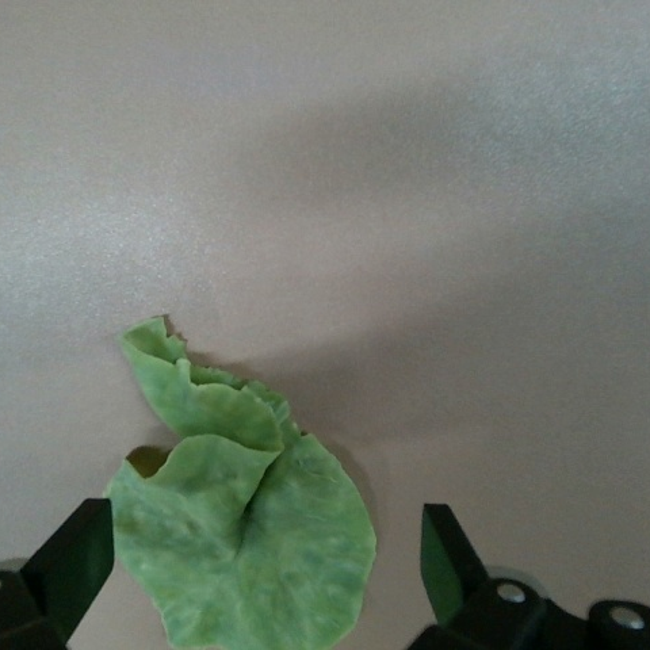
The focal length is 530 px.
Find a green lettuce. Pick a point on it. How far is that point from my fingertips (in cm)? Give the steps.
Where the fingertips would meet: pixel (267, 529), depth ~ 16.4 cm
Green lettuce: pixel (244, 531), depth ~ 20.3 cm
Ahead = object depth - fingertip depth = 20.3 - 16.4 = 3.9 cm
Right of the fingertips ~ -1.2 cm
Down from the fingertips ~ 1.6 cm
Total distance = sqrt(ahead**2 + right**2 + down**2) = sqrt(3.9**2 + (-1.2)**2 + 1.6**2) = 4.4 cm
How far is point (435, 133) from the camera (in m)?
0.18
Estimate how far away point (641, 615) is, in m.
0.09
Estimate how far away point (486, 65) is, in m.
0.17
